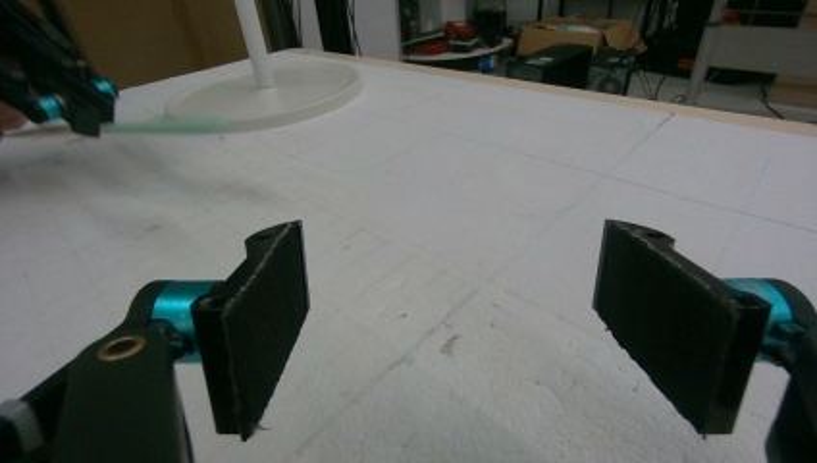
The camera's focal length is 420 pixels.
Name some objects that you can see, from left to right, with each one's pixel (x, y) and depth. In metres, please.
1. white round stand: [264, 97]; 0.438 m
2. black electronic device: [465, 47]; 2.597 m
3. black electronic device: [490, 26]; 2.781 m
4. black electronic device: [555, 64]; 1.567 m
5. black electronic device: [611, 70]; 1.524 m
6. cardboard box: [617, 33]; 2.142 m

